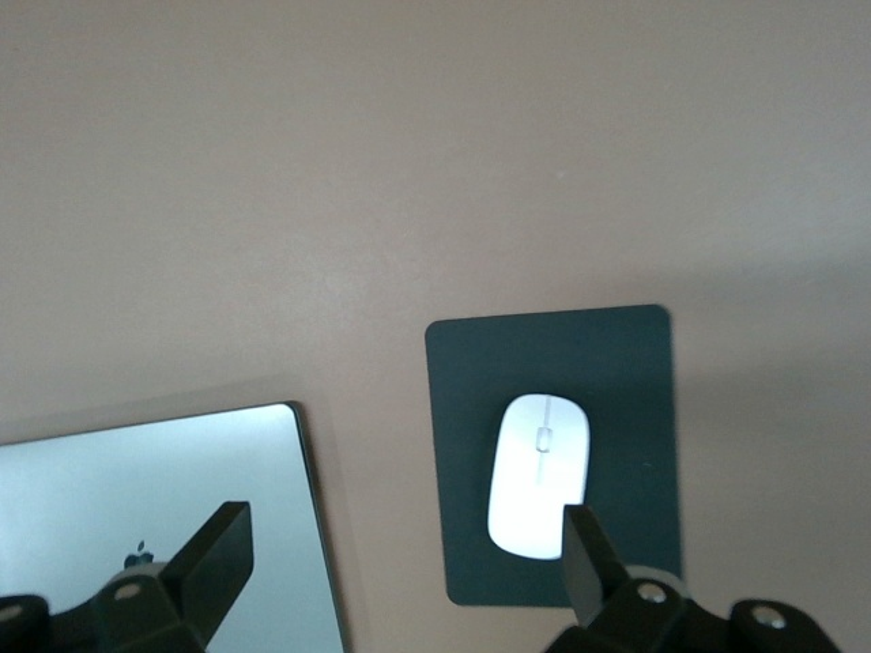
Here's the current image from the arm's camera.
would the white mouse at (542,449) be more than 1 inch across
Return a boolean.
true
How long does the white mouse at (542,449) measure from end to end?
around 4.4 inches
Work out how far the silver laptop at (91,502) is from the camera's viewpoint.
Roughly 16.2 inches from the viewpoint.
